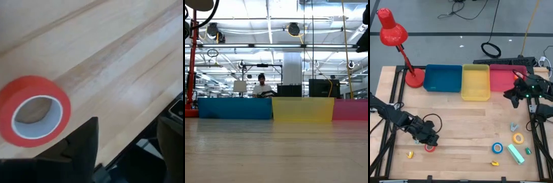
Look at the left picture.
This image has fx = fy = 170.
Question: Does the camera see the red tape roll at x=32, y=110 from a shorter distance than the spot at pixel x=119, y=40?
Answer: yes

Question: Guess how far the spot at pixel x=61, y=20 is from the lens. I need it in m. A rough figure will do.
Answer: About 0.15 metres.

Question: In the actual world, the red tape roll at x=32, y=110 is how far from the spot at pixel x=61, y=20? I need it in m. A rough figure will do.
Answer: 0.09 metres

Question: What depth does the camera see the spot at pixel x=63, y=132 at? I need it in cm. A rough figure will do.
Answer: It's 20 centimetres away.

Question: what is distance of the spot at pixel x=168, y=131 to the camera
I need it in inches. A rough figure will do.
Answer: Looks like 3 inches.

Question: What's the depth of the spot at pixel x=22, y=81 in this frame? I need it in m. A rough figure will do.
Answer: I'd estimate 0.14 metres.

